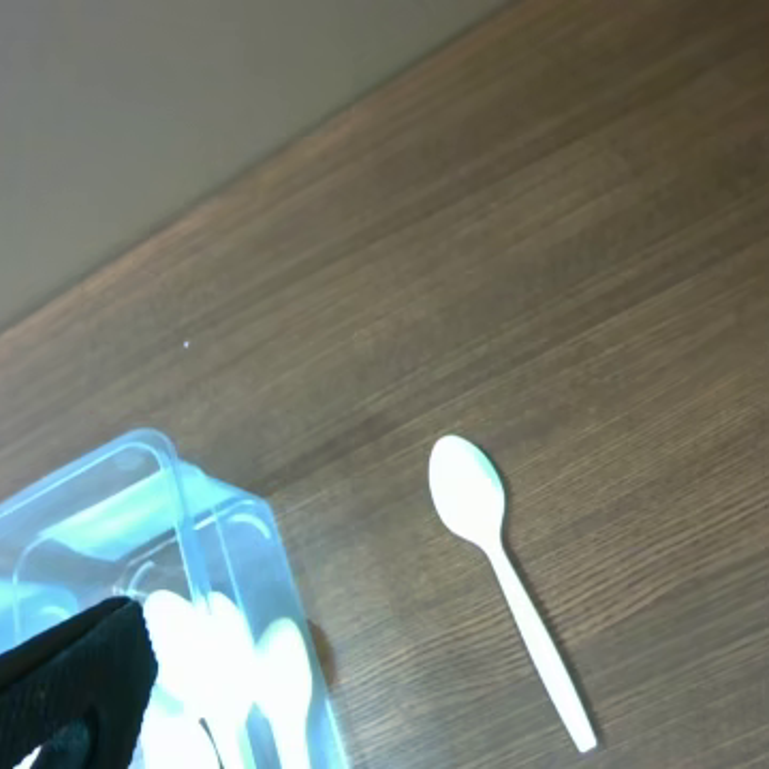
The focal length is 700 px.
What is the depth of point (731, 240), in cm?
38.0
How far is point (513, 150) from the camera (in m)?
0.44
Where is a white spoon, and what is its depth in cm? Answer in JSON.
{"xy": [285, 684], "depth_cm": 35.1}
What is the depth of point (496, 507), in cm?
36.1
